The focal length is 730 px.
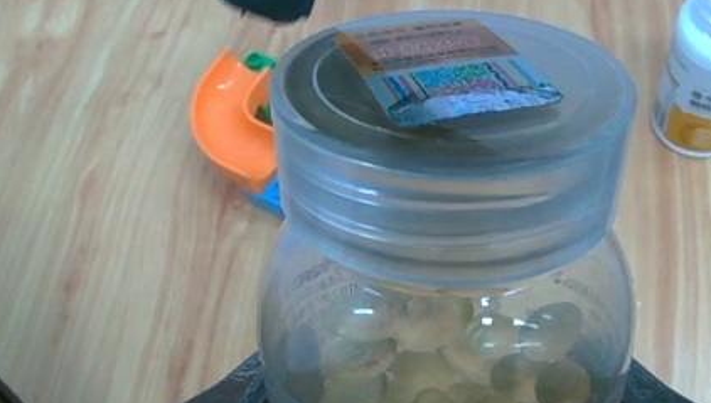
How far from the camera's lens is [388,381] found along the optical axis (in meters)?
0.077

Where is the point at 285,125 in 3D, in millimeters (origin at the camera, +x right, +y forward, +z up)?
(-6, 72, 7)

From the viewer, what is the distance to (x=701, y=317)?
1.105ft

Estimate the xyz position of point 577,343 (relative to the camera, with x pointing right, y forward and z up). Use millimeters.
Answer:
(24, 76, -15)

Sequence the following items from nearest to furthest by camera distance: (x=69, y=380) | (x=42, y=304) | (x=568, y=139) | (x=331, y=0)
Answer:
(x=568, y=139)
(x=69, y=380)
(x=42, y=304)
(x=331, y=0)

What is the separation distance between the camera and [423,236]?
0.068 metres

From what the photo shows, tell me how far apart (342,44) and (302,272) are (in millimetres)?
25

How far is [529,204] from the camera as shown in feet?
0.217

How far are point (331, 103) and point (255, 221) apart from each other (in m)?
0.347

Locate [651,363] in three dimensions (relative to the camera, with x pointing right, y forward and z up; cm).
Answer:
(14.2, 33.1, -7.8)

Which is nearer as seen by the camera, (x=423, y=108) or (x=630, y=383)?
(x=423, y=108)

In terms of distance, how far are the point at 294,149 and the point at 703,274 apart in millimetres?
333

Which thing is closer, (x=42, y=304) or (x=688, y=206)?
(x=688, y=206)

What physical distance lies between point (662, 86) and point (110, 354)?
318mm

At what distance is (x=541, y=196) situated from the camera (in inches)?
2.59

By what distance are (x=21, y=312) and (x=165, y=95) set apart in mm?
152

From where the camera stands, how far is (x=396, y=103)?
2.77 inches

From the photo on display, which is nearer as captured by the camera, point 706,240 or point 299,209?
point 299,209

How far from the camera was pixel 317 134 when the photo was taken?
69 mm

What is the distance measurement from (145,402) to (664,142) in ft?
1.001

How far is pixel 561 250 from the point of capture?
72mm

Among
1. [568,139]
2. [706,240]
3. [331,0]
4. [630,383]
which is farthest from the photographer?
[331,0]

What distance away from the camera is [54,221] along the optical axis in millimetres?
442
